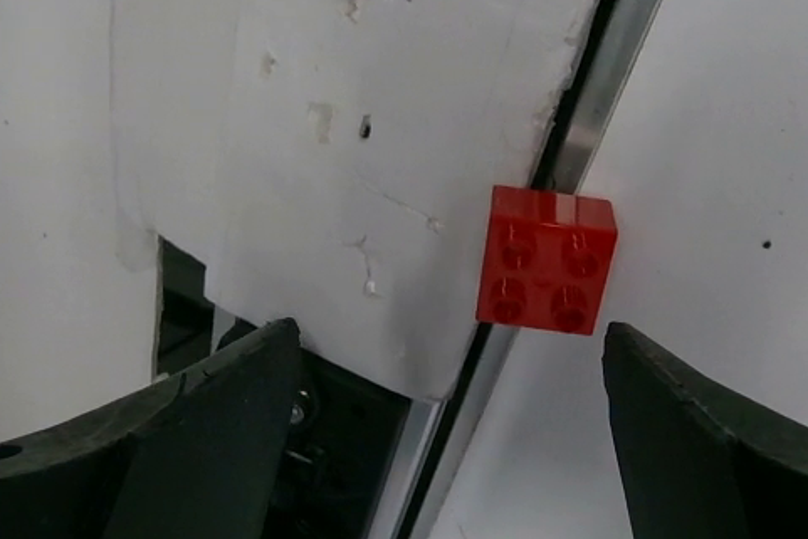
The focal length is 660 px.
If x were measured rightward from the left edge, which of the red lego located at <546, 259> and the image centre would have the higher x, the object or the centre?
the object
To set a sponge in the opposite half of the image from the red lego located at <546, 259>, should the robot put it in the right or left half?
left
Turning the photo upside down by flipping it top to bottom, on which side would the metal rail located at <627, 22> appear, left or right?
right
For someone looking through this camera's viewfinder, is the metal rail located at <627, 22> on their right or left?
right
